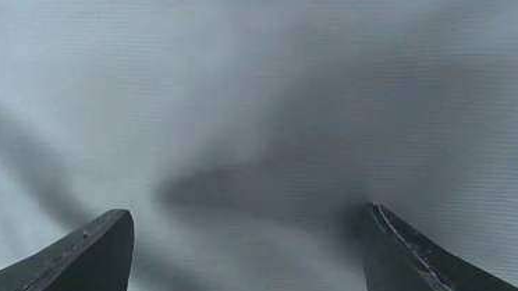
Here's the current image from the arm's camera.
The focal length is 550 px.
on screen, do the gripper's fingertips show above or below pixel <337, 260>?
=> above
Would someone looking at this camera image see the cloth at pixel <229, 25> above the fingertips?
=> yes
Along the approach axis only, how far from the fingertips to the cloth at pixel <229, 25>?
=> 3.8 cm
